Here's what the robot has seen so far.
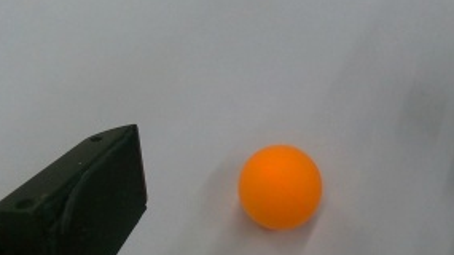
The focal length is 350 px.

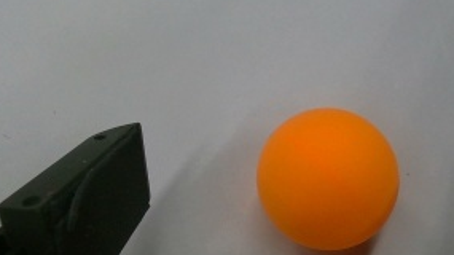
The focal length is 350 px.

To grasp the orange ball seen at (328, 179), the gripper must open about 0.04 m.
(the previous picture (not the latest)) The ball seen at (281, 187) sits 0.15 m from the camera.
